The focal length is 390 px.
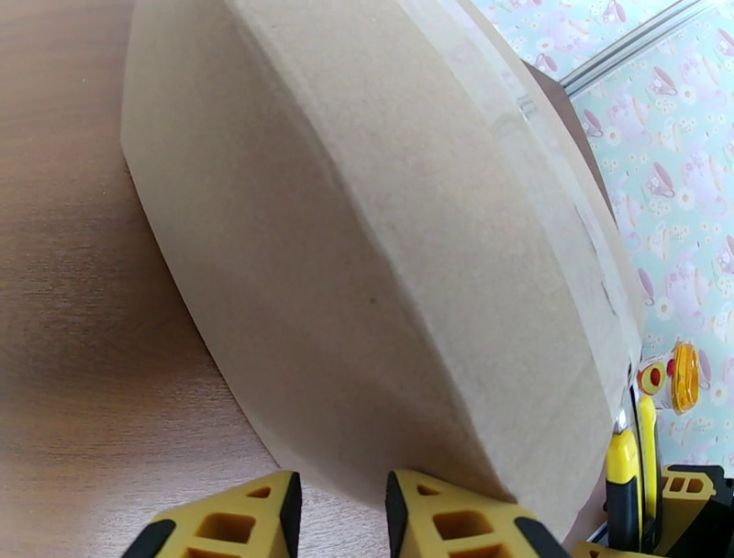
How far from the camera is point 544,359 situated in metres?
0.076

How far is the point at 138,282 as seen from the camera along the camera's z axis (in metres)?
0.198

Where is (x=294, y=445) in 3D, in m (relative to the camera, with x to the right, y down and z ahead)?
(-0.023, 0.067, 0.156)

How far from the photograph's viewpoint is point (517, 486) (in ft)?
0.218

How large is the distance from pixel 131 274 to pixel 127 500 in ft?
0.428

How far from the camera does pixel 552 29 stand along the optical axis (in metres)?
0.462

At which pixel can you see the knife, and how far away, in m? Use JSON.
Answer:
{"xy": [624, 473], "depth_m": 0.097}

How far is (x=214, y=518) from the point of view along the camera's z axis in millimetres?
65

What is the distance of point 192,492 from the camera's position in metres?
0.182

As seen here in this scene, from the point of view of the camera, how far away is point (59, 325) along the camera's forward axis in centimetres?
17.0

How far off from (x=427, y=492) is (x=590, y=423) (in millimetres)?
49

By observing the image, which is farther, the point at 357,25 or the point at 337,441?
the point at 337,441

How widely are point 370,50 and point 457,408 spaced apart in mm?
71

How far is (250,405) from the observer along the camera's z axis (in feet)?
0.604

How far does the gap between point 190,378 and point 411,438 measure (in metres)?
0.158

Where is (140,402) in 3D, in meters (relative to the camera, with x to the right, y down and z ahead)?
(-0.113, 0.062, 0.183)

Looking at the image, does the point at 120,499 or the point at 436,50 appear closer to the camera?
the point at 436,50
